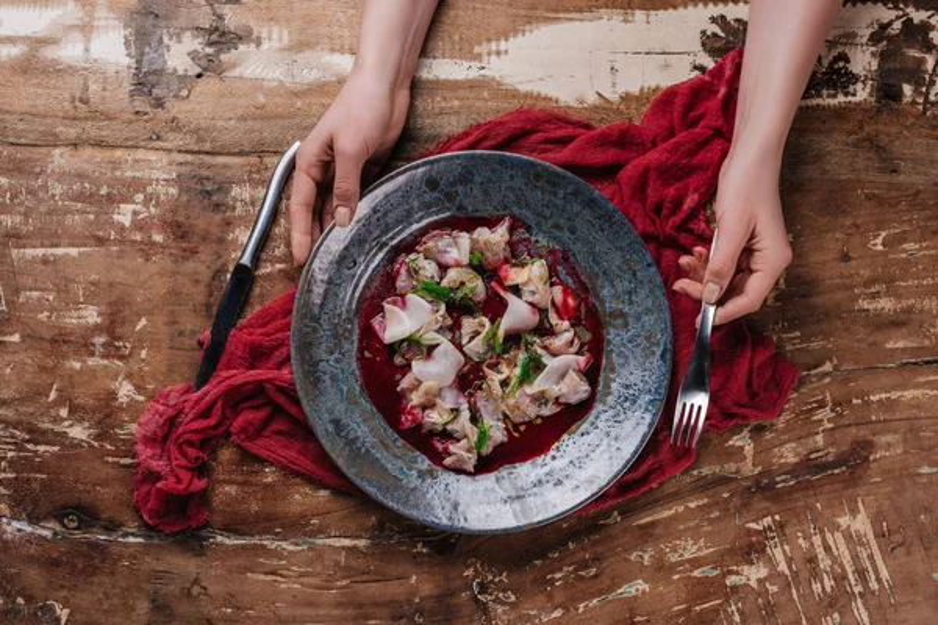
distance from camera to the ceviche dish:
1007 mm
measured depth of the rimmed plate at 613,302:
1016 mm
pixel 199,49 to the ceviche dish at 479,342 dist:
329 mm
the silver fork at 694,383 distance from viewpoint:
990 mm
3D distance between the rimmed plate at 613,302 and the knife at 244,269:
287 mm
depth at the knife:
1016 mm
